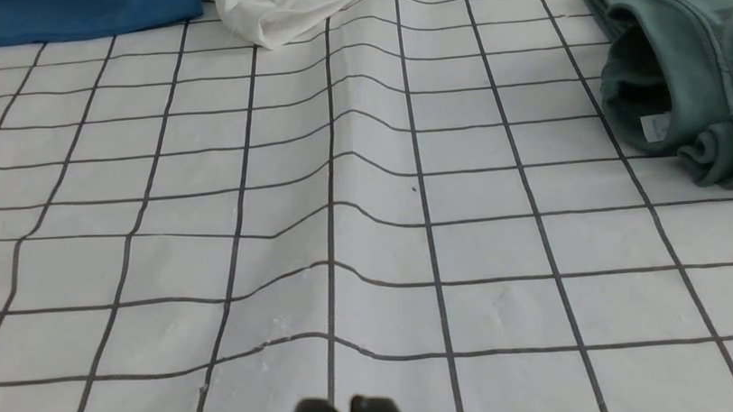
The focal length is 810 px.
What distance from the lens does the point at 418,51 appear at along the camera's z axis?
50.1cm

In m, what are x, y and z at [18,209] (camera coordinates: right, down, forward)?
(-0.167, 0.002, 0.385)

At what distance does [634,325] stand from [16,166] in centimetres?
30.7

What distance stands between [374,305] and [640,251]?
0.384ft

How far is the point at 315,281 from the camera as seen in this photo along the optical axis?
32.4cm

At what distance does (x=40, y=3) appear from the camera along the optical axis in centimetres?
57.3

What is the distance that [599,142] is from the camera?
0.415 meters

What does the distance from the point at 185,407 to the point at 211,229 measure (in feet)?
0.347

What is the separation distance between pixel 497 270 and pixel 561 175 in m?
0.077

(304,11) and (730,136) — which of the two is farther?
(304,11)

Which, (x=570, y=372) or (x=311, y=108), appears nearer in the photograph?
(x=570, y=372)

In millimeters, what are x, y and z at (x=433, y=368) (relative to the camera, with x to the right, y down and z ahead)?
(25, 60, 299)

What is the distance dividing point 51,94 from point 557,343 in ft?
1.079

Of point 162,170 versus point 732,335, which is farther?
point 162,170

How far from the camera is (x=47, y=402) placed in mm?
291

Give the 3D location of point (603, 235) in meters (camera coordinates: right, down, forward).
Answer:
(0.102, 0.013, 0.357)

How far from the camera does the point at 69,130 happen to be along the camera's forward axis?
44.4 centimetres

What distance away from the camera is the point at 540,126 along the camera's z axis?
0.429m

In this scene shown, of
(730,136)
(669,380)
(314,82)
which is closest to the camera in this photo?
(669,380)

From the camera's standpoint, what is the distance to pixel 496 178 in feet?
1.291

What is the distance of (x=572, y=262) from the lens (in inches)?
13.54

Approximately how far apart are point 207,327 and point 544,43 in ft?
0.949

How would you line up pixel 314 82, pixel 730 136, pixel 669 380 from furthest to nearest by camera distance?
1. pixel 314 82
2. pixel 730 136
3. pixel 669 380
